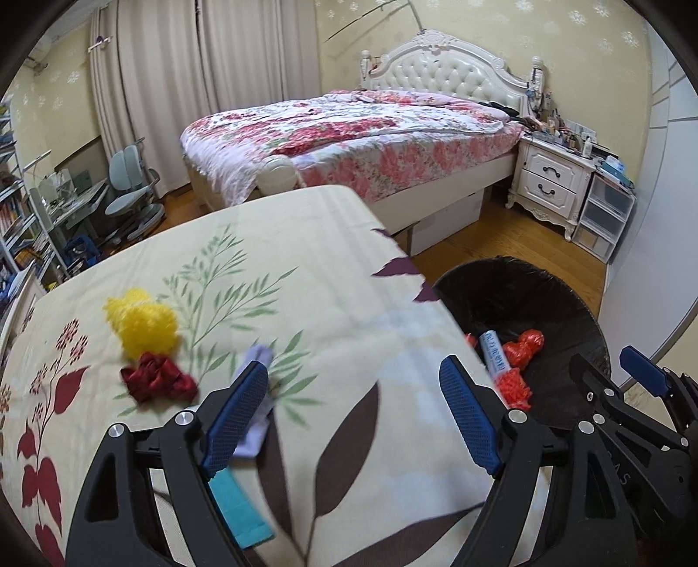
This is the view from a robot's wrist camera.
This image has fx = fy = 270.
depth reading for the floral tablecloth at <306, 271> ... 24.9 cm
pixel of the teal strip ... <240, 510>
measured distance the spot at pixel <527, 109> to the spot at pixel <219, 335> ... 225.8 cm
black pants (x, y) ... not in view
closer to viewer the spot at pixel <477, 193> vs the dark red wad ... the dark red wad
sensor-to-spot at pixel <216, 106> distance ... 197.8 cm
